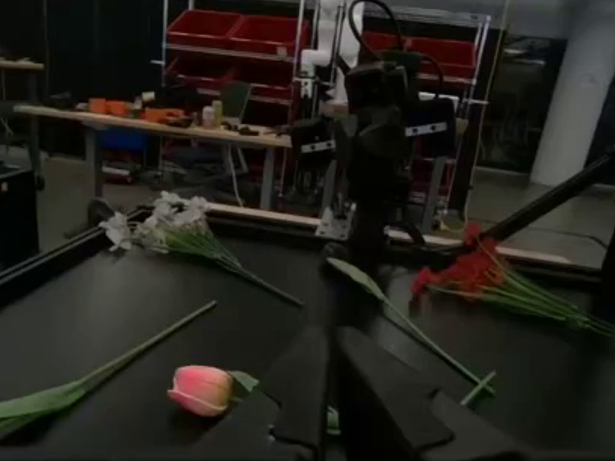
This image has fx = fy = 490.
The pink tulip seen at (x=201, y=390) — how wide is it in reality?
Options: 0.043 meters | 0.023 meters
0.043 meters
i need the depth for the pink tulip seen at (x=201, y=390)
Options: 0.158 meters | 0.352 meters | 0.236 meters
0.352 meters
